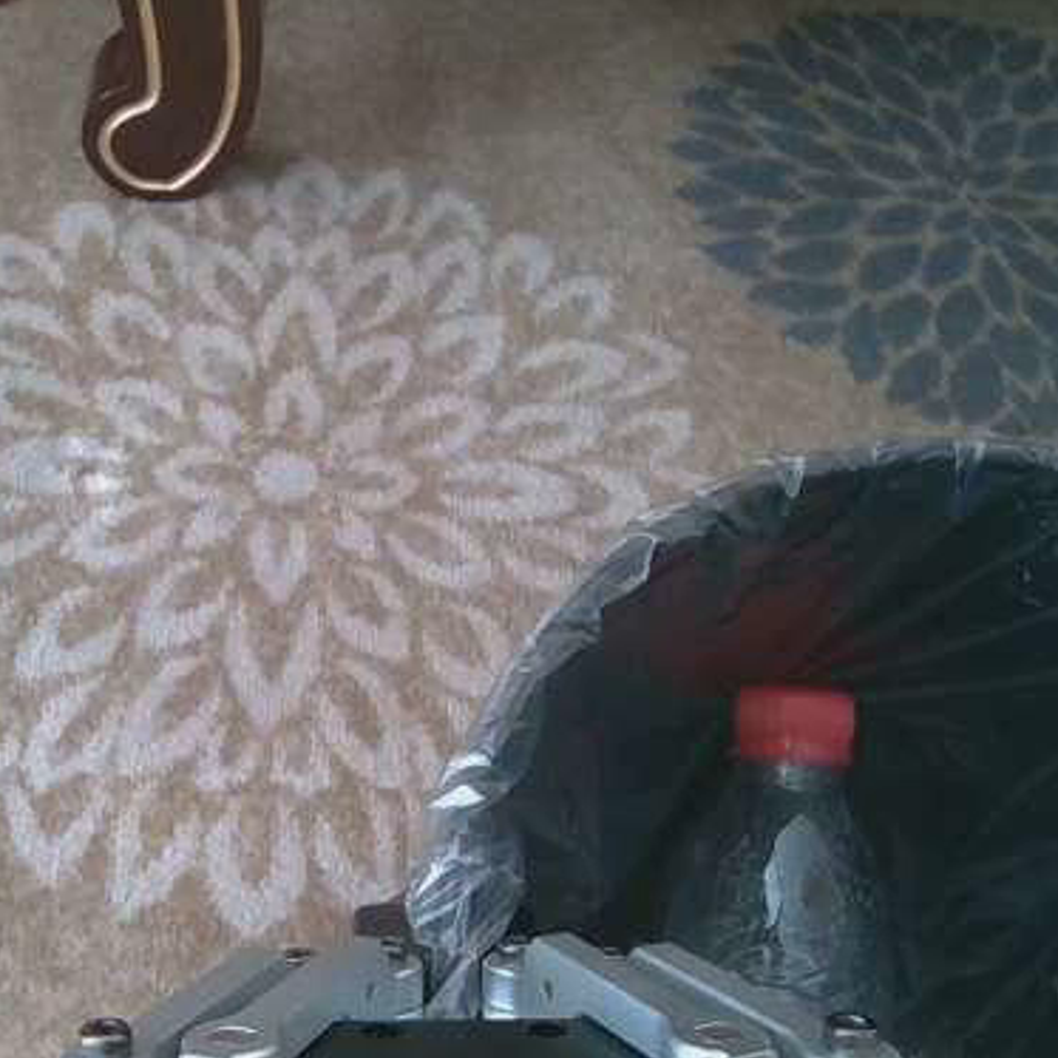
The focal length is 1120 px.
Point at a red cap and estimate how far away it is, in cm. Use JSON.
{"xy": [795, 724], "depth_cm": 24.1}
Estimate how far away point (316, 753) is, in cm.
48.4
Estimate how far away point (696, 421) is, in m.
0.588
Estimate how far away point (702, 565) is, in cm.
21.0
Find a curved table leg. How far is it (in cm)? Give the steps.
Location: (174, 83)
Edges: (95, 86), (259, 86)
Apparent span = 259 − 95 = 164 px
Physical span ≈ 8.9 cm
Distance from the camera = focal length × physical span / apparent span = 1120 × 8.9 / 164 = 60.8 cm
